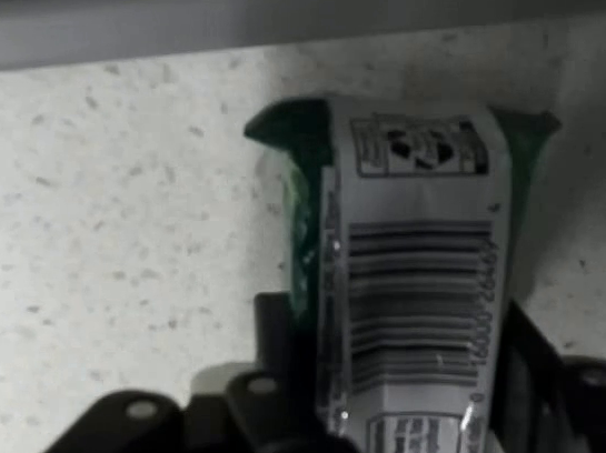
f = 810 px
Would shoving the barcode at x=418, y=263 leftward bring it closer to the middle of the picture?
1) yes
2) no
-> 1
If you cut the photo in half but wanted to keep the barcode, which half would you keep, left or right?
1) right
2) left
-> 1
